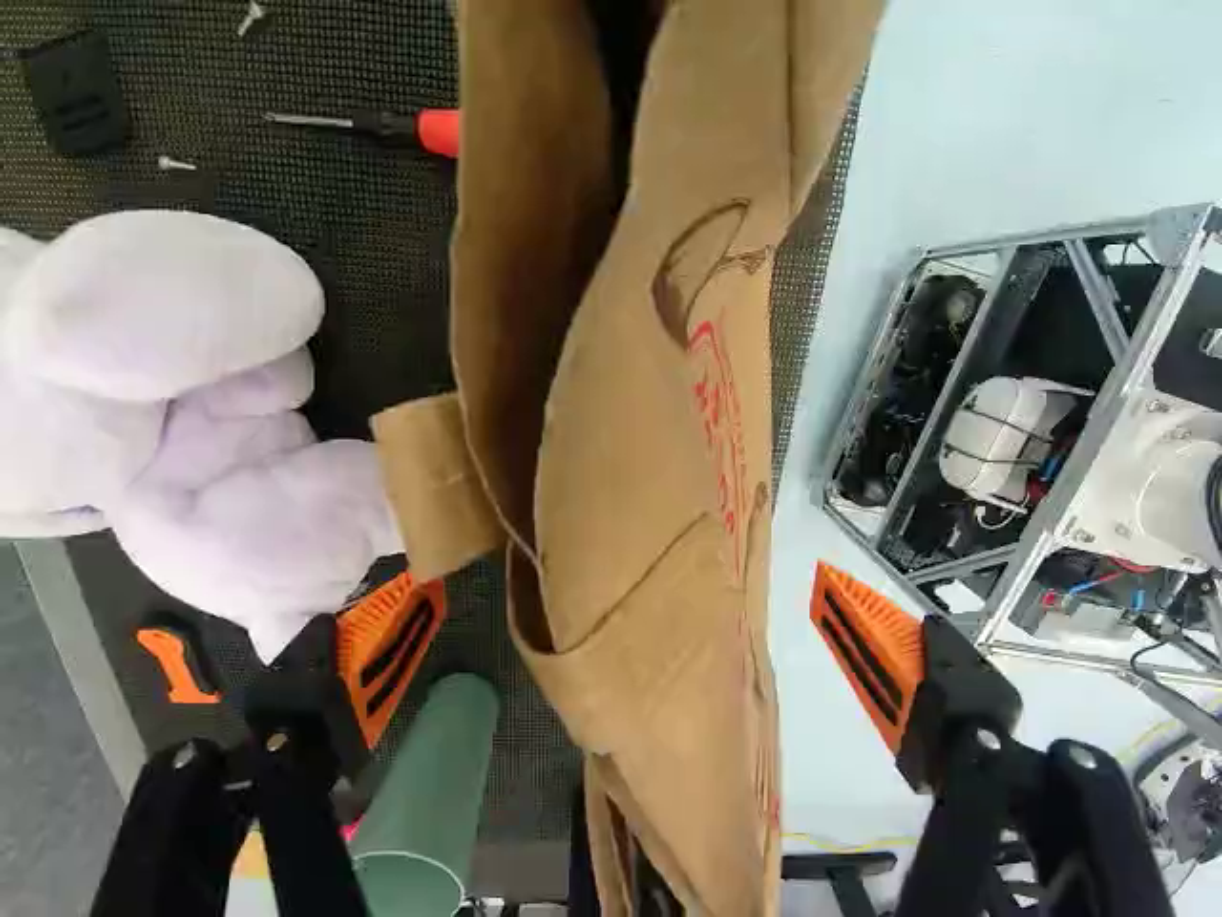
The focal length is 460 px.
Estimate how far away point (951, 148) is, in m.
0.868
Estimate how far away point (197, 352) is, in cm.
20.5
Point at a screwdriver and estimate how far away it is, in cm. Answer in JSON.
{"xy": [430, 128], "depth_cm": 28.6}
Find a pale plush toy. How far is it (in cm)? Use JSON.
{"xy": [159, 325], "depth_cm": 19.5}
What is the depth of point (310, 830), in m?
0.087
